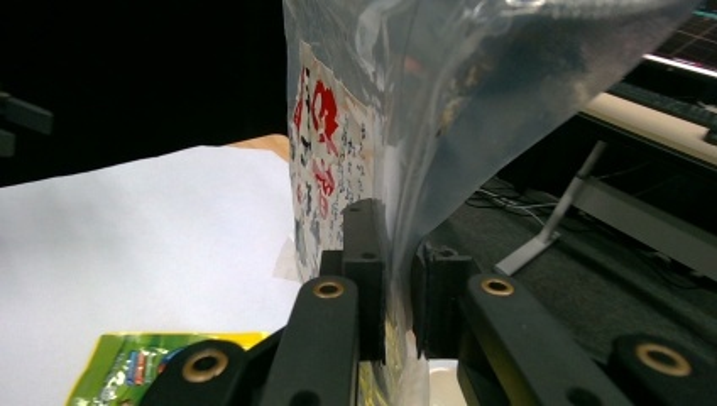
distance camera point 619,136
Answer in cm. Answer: 96.1 centimeters
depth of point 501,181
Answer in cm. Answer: 217.8 centimeters
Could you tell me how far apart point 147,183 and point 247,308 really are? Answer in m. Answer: 0.284 meters
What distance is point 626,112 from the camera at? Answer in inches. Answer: 43.0 inches
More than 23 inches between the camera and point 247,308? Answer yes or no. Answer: no
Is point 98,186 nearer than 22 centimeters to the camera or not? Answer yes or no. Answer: no
